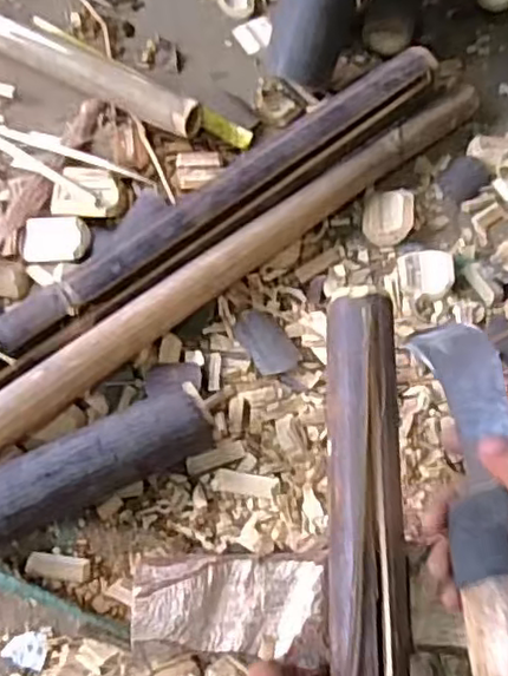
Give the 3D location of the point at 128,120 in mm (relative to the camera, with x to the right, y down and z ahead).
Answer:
(-126, -221, 792)

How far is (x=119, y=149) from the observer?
0.776m

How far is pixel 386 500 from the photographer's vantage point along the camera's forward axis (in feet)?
1.629

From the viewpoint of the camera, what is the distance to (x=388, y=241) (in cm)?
71.6

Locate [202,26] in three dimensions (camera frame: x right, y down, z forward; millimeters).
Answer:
(-53, -346, 861)

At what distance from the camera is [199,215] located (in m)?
0.662

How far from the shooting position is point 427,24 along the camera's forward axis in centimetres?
86.9

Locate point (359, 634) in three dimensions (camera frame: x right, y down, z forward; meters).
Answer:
(0.071, 0.197, 0.461)

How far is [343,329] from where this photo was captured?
543 millimetres

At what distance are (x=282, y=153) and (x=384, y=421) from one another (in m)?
0.298

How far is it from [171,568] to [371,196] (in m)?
0.420

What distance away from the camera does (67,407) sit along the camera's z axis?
2.048 ft

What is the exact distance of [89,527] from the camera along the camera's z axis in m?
0.581

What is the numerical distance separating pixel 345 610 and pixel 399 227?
0.386m

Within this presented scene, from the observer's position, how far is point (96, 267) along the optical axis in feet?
2.105

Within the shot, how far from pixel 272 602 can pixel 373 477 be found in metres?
0.118

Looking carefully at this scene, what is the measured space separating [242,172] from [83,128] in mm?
204
